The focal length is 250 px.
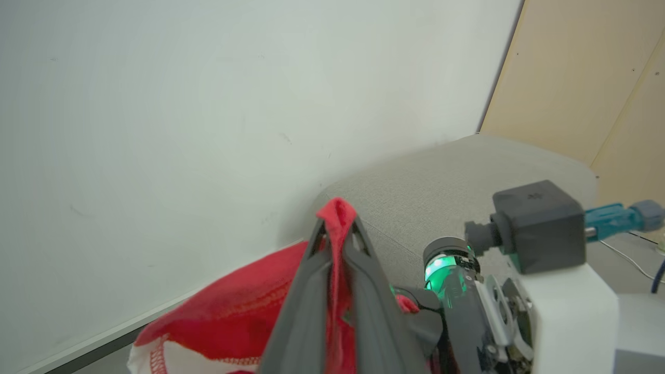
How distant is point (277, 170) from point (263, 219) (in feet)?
0.498

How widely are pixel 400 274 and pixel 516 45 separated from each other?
60.76 inches

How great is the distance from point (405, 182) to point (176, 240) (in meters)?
0.576

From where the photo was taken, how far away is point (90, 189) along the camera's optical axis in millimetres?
432

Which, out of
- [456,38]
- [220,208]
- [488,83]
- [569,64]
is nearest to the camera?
[220,208]

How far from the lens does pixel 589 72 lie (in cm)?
113.3

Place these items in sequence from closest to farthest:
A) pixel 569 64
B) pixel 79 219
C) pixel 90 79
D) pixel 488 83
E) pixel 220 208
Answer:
pixel 90 79
pixel 79 219
pixel 220 208
pixel 569 64
pixel 488 83

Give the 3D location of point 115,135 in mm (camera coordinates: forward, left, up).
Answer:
(425, 378, 110)

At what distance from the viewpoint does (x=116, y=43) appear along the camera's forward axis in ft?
1.234

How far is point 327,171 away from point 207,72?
44.4 cm

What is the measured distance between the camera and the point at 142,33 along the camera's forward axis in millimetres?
393

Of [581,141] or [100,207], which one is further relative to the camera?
[581,141]

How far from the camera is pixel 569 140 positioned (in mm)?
1258

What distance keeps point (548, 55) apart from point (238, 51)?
1541 millimetres

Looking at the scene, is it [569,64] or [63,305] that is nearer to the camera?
[63,305]

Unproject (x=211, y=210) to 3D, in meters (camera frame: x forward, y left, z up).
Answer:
(0.612, 0.294, -0.028)

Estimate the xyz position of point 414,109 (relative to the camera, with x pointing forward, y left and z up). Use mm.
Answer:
(1026, -333, 362)

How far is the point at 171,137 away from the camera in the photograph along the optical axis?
0.488 meters

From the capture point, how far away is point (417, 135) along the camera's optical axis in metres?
1.136

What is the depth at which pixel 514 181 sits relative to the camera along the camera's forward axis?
67.5cm

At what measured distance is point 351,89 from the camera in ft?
2.466

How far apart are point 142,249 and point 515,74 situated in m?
1.827
